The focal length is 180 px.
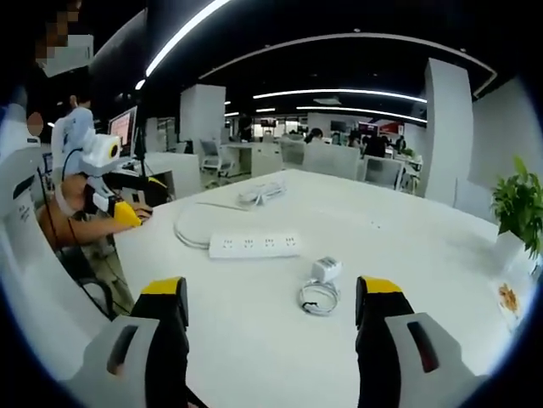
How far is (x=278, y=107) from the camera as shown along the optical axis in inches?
191.67

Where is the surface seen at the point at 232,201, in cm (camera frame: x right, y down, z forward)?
(-14.7, -0.7, 66.7)

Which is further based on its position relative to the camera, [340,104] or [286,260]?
[340,104]

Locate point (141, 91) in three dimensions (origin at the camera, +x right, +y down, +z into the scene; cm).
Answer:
(-363.9, -312.7, 324.8)

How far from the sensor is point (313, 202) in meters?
0.67

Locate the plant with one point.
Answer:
(518, 204)

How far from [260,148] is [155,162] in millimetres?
1799

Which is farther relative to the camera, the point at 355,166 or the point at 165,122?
the point at 165,122

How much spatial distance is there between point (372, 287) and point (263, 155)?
9.947ft

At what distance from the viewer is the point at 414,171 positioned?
185.4cm

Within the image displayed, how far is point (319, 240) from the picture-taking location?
429 millimetres

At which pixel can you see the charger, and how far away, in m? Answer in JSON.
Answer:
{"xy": [327, 269], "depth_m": 0.282}

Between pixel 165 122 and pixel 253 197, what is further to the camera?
pixel 165 122

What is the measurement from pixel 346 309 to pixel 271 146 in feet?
9.58

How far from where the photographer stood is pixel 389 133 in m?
4.16

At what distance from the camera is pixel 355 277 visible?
0.987 feet

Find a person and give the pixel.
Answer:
(73,127)

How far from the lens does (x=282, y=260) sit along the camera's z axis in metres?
0.36

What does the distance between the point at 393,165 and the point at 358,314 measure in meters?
1.79

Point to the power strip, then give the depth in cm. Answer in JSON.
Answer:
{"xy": [254, 246], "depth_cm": 36.9}

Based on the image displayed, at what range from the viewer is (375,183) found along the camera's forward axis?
5.147ft
